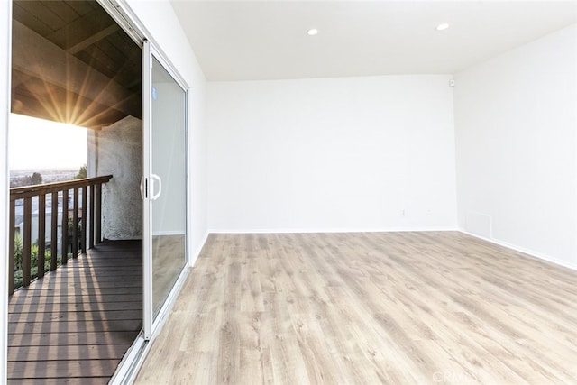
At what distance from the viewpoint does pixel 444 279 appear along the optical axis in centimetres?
270

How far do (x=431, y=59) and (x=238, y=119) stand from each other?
3009mm

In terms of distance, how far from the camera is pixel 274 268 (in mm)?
3039

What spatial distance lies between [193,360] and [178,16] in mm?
2827

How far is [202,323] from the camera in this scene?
75.7 inches

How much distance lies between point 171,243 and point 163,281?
0.38m

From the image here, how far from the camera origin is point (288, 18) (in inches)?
109

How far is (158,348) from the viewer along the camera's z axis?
1652 millimetres

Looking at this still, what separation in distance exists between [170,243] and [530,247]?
13.5ft

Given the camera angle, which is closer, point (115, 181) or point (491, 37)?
point (491, 37)

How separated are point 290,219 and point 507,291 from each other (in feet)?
9.93

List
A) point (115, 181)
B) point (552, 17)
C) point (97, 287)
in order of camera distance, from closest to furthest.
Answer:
point (97, 287)
point (552, 17)
point (115, 181)

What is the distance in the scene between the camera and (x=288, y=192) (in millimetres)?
4773

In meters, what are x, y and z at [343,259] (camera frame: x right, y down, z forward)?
(0.64, 0.79, 3.35)

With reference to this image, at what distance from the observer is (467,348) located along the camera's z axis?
165 cm

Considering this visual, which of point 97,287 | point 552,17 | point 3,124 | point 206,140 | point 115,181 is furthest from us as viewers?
point 206,140

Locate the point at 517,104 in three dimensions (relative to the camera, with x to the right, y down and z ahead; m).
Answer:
(2.88, -1.11, 3.56)

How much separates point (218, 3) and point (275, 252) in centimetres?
272

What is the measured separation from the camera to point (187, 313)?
2.06 m

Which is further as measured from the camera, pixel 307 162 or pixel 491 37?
pixel 307 162

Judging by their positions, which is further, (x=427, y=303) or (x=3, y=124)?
(x=427, y=303)

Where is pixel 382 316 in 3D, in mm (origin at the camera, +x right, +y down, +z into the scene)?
(669, 877, 2014)

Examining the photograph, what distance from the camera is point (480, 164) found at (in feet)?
13.7
